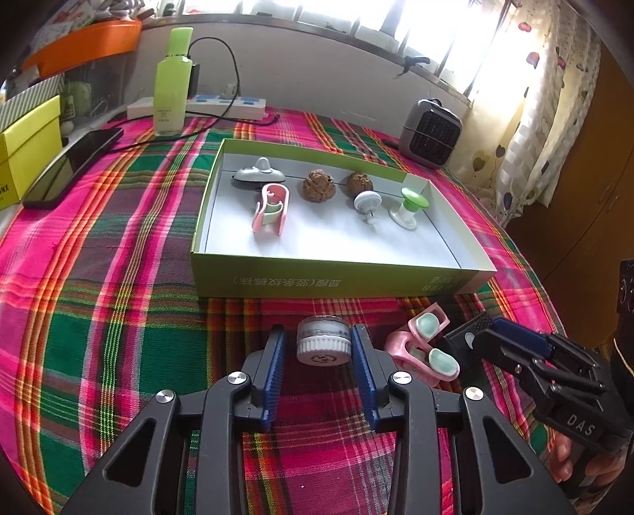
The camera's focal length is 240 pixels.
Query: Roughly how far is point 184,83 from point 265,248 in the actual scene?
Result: 26.1 centimeters
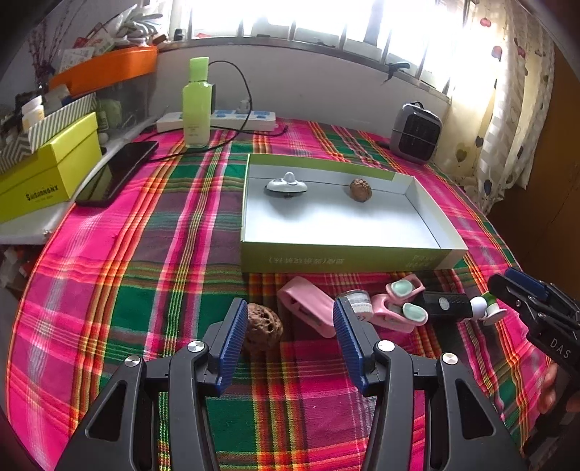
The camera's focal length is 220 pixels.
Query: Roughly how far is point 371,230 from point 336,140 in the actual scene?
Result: 28.5 centimeters
